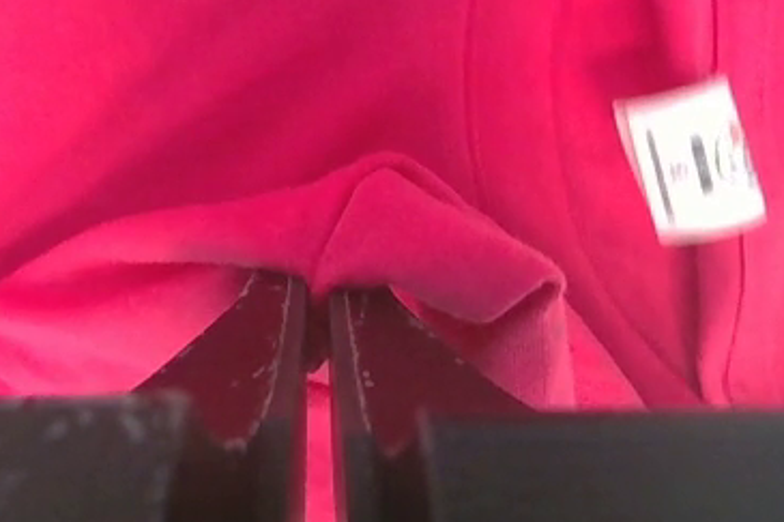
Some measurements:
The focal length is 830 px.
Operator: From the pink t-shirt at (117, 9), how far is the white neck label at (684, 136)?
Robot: 11.6 centimetres.
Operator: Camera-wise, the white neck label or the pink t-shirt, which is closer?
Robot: The white neck label.
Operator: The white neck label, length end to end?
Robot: 2.8 centimetres.
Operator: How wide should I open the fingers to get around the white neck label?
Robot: 2.0 centimetres.
